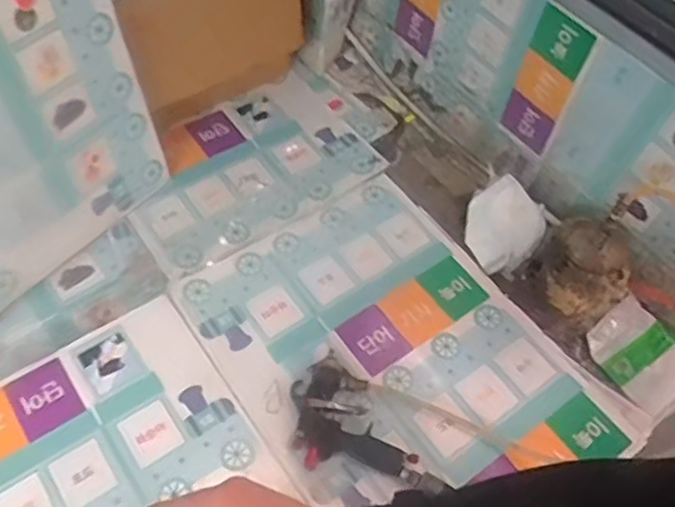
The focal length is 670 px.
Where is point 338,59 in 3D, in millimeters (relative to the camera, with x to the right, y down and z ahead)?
(2, -363, 1260)

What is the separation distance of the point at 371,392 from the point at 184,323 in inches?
10.61

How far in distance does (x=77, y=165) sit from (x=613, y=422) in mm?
786

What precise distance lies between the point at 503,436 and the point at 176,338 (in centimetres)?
44.4

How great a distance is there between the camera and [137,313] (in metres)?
0.914

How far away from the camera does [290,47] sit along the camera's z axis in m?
1.131

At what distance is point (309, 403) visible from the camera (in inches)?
33.31

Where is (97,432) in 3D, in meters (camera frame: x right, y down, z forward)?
(-0.292, 0.217, 0.818)

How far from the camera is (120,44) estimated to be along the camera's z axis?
34.44 inches

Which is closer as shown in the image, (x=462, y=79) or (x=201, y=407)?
(x=201, y=407)

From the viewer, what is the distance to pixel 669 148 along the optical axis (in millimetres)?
849

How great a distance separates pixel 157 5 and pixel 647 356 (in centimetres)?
88.7

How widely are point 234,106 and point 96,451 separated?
62.4cm

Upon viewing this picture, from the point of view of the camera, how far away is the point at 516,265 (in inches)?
39.68

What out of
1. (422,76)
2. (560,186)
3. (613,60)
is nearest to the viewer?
(613,60)

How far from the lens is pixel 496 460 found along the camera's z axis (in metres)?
0.830

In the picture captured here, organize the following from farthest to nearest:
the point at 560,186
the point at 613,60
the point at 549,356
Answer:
the point at 560,186
the point at 549,356
the point at 613,60

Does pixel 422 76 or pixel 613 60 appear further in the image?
pixel 422 76

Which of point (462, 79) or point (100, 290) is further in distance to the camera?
point (462, 79)

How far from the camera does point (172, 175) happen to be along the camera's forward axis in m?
1.056

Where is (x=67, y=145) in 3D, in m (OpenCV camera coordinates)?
(-0.349, -0.139, 0.869)

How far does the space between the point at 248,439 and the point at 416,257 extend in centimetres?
36.2

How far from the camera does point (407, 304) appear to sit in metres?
0.959
